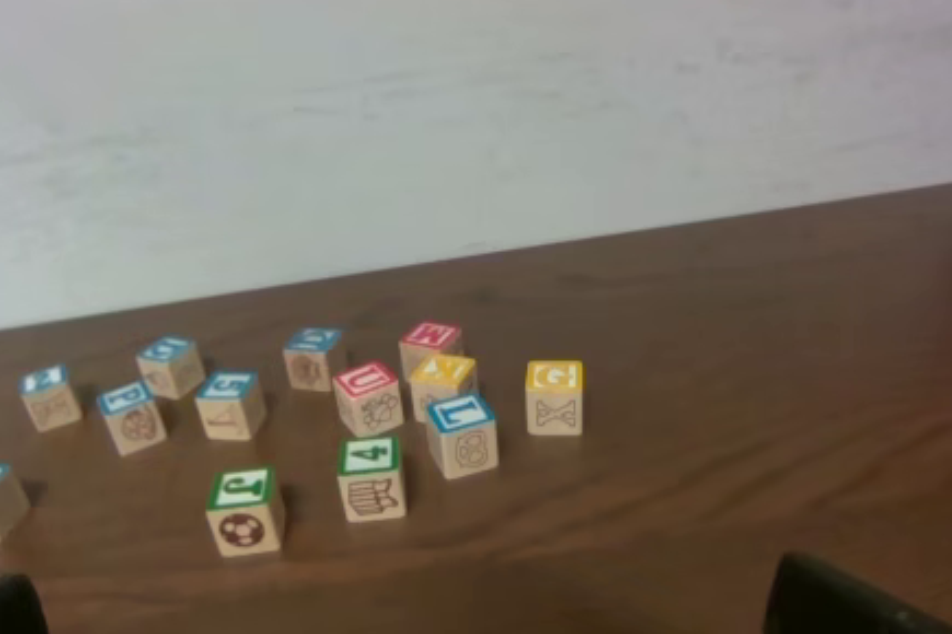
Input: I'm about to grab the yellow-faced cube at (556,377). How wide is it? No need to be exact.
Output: 0.03 meters
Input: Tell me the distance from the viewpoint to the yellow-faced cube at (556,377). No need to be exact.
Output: 0.39 meters
